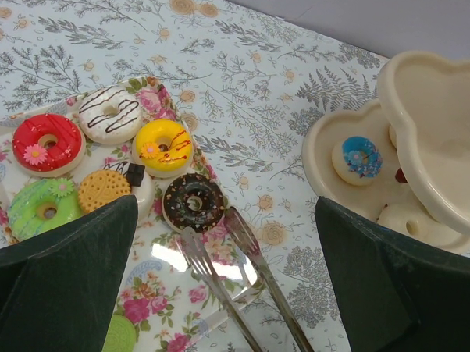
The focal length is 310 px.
### Which vertical edge of the picture, right or left, is furthest from the blue-iced donut seen at column 357, row 161?
left

### Which edge should a side-to-side scan start from, right or left, if the blue-iced donut seen at column 357, row 161 is meant to come after the white donut seen at column 109, row 114?
left

### Taking leftward in the camera view as positive, is the sideways position of the white donut seen at column 109, row 114 minus that of the gripper negative or positive?
positive

### If the centre marker had to be moved to sit on the lime-green donut seen at column 45, row 204, should the marker go right or left?
left

